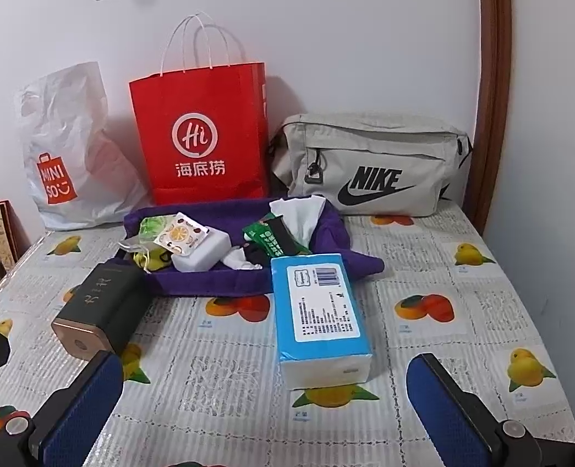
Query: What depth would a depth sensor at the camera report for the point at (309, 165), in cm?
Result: 60.6
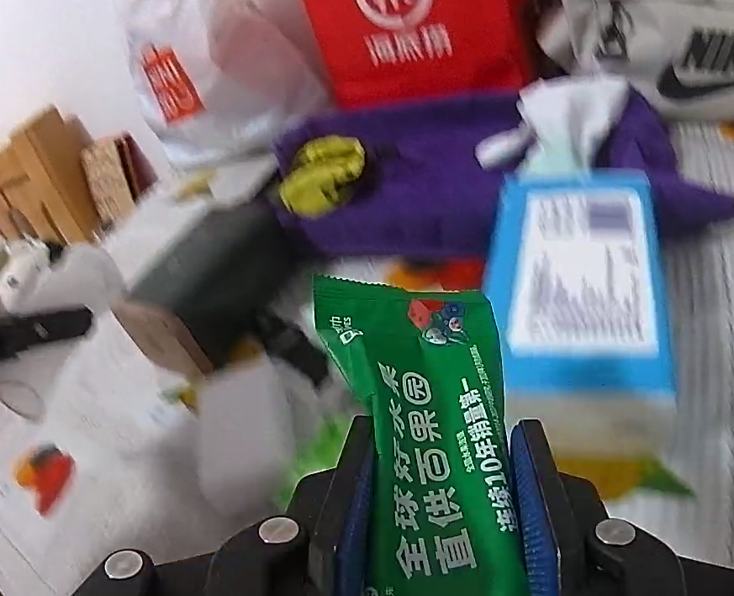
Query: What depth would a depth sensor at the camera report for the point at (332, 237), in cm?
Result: 38.3
